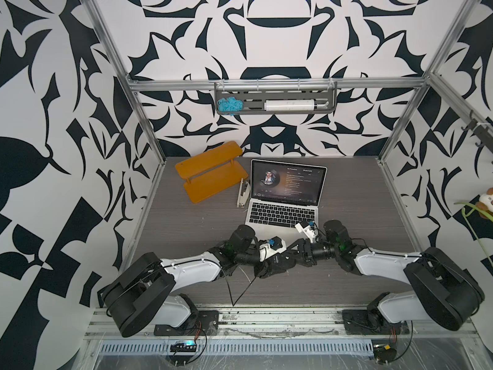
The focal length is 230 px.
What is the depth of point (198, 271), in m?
0.543
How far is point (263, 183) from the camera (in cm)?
98.9
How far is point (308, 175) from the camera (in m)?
0.938
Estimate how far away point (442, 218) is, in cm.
87.6
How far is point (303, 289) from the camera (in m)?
0.819
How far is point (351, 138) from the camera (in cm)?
117.4
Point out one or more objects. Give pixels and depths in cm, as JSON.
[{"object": "grey stapler", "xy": [244, 188], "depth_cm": 107.0}, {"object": "white paper roll", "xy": [303, 106], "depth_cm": 91.5}, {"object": "green hose", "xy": [492, 211], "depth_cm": 62.7}, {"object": "teal cloth ball", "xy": [232, 105], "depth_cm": 92.1}]
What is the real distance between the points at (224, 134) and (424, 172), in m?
0.891
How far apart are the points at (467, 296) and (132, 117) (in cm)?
120.5
